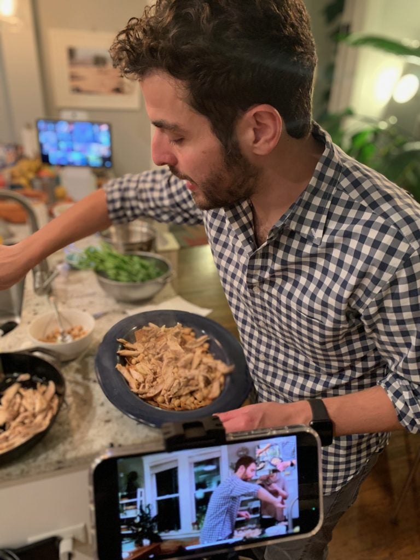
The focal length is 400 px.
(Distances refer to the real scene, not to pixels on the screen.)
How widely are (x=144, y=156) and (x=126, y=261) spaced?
0.42 metres

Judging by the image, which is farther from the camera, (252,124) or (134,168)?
(134,168)

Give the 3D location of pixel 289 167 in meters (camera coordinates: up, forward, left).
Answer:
(0.18, 0.63, -0.12)

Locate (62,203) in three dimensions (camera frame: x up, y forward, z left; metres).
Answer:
(0.36, 1.87, 0.69)

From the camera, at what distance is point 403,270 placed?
22.3 inches

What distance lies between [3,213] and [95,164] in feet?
1.73

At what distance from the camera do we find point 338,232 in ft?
2.00

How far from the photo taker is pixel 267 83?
510 mm

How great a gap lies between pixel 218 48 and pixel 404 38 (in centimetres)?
39

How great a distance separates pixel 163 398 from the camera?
0.48 m

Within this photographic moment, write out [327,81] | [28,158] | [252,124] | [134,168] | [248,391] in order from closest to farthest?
1. [252,124]
2. [248,391]
3. [327,81]
4. [134,168]
5. [28,158]

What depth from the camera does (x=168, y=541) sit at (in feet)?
1.43

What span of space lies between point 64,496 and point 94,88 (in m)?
2.99

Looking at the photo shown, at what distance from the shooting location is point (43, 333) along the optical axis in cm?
113

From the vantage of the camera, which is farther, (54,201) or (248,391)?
(54,201)

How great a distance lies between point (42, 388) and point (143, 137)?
772mm

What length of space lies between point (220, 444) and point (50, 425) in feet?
2.01

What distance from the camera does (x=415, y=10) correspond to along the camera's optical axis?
0.63 metres

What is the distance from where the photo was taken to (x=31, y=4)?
9.34ft

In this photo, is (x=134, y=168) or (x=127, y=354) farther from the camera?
(x=134, y=168)

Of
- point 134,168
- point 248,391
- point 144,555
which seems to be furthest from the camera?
point 134,168

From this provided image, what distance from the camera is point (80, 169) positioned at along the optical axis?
6.90 feet

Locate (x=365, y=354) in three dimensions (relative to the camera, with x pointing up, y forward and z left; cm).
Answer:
(-13, 68, -26)
